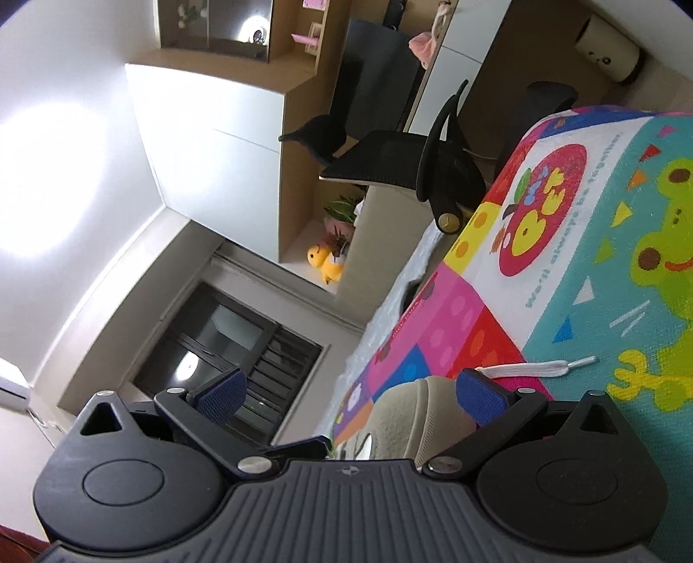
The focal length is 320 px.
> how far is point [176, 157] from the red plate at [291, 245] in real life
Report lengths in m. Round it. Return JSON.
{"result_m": null}
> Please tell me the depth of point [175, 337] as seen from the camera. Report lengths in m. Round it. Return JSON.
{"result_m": 2.9}
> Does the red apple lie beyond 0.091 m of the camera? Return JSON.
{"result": true}
